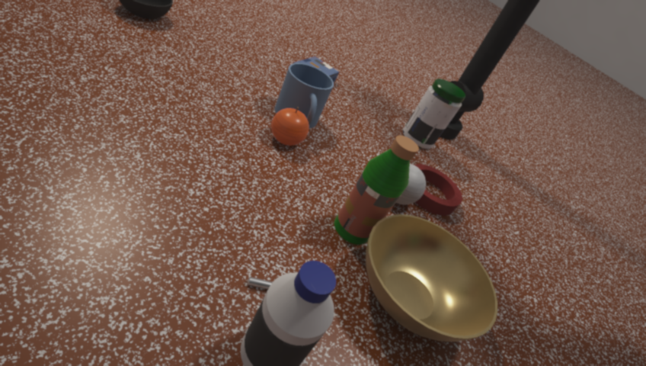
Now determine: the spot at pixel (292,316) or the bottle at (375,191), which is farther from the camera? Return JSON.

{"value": "bottle at (375,191)"}

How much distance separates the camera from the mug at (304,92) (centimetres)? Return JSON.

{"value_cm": 63.6}

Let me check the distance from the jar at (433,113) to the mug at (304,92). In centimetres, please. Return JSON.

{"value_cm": 27.6}

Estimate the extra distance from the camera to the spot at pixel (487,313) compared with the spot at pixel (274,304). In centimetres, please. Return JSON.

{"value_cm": 14.7}

